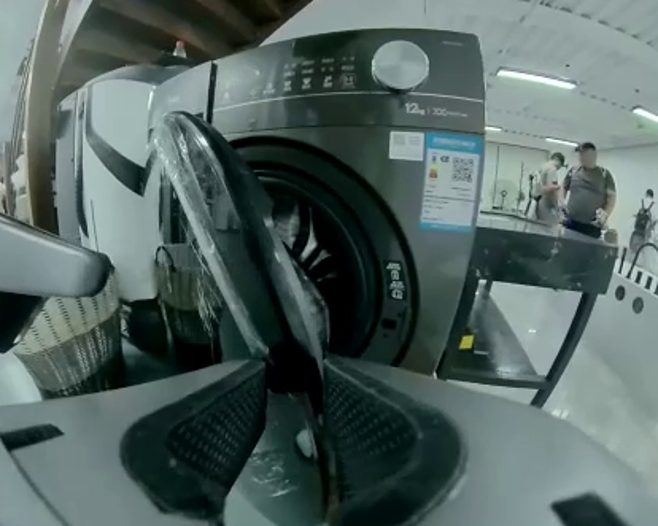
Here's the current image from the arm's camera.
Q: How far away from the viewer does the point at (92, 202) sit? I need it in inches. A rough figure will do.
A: 22 in
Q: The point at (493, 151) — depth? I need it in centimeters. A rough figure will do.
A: 471 cm
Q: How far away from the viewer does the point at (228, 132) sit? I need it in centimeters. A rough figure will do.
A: 31 cm
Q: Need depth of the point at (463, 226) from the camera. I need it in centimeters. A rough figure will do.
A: 27 cm
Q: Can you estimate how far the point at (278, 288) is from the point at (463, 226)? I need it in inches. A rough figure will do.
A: 10 in
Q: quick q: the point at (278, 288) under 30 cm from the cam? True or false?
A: True
